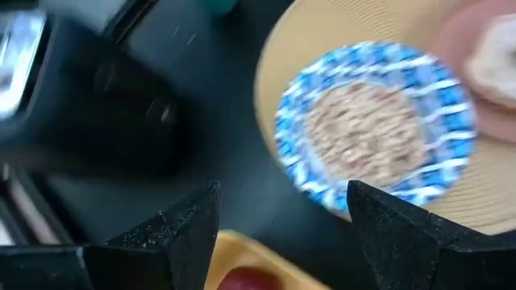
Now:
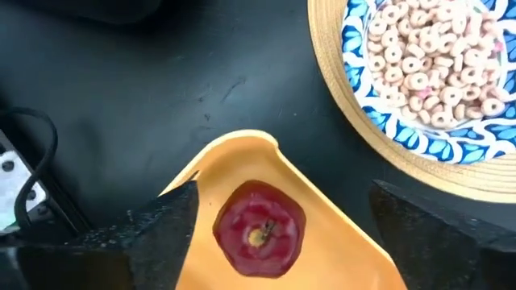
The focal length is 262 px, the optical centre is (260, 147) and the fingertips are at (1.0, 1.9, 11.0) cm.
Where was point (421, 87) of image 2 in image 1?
[354, 159]
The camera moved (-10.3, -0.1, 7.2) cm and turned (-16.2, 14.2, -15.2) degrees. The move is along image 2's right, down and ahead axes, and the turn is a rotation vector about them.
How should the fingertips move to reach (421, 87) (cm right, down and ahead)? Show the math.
Match in image 1: (354, 159)
Lens distortion: small
Corrected for the turn = (354, 159) rotated by (16.2, -14.2, 15.2) degrees = (290, 101)
Disparity in x = 290 - 421 = -131 px
Pixels from centre = 290 - 260 = 30 px
Depth = (focal length · move right - pixels from centre · move ahead) / disparity = (262 · (-10.3) - 30 · 7.2) / (-131) = (-2698.6 - 216) / (-131) = -2914.6 / (-131) = 22.2 cm
Right of the camera = (x - centre x) · depth / focal length = (421 - 260) · 22.2 / 262 = 13.6 cm
Down from the camera = (y - centre y) · depth / focal length = (87 - 147) · 22.2 / 262 = -5.1 cm
Offset = (right, down, depth) - fingertips = (13.6, -5.1, 22.2) - (1.0, 1.9, 11.0) = (12.6, -7.0, 11.2) cm
Would the fingertips close on that exact spot? no
